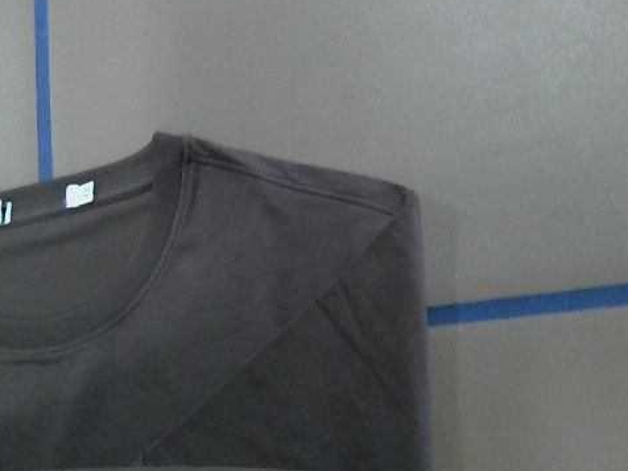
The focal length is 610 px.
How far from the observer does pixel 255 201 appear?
334 mm

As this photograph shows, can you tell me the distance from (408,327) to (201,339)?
11.1 cm

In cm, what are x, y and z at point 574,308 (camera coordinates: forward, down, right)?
(28.8, 3.4, 12.2)

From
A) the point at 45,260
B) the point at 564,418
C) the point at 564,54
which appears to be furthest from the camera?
the point at 45,260

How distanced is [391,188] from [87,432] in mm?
212

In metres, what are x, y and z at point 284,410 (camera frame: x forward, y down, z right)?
(0.313, 0.089, -0.015)

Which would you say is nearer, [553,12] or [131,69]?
[553,12]

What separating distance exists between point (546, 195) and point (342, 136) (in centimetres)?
10.8

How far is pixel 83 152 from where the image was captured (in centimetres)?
36.7

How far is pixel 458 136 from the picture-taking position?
1.027 ft

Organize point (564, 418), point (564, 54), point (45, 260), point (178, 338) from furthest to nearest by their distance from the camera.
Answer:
point (45, 260) > point (178, 338) > point (564, 54) > point (564, 418)

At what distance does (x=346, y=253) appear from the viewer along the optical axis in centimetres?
31.6

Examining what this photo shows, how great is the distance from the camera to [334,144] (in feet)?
1.08

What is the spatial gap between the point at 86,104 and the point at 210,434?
20.9 centimetres

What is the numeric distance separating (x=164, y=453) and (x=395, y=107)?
0.22 m

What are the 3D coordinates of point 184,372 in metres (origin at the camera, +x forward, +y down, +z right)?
(0.330, 0.073, -0.070)

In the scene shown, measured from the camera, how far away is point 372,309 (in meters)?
0.31

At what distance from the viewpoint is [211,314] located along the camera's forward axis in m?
0.33

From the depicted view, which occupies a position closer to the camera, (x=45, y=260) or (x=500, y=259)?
(x=500, y=259)

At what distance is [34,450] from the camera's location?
0.34m

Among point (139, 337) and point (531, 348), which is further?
point (139, 337)

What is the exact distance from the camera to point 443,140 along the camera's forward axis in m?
0.31

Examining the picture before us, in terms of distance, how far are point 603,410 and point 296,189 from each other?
0.597 feet
